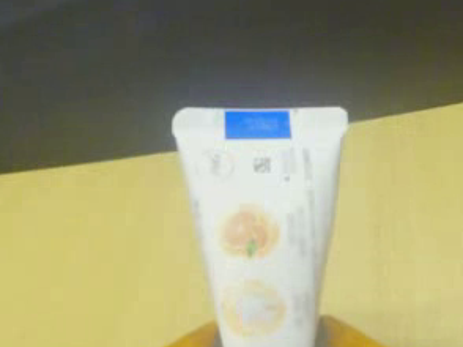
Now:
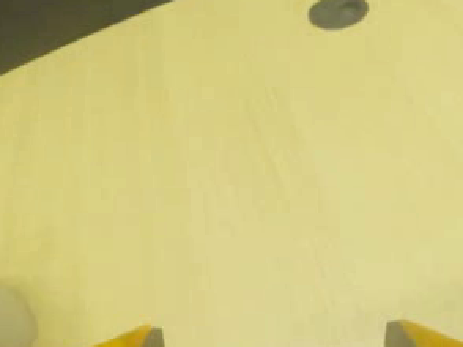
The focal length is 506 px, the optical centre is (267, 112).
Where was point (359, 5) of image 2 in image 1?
out of view
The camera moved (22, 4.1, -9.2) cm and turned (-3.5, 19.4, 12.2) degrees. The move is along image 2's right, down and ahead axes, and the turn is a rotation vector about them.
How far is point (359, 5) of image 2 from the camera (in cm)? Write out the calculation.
Same point in image 1: out of view, so can't triangulate
Depth ≈ 43.7 cm
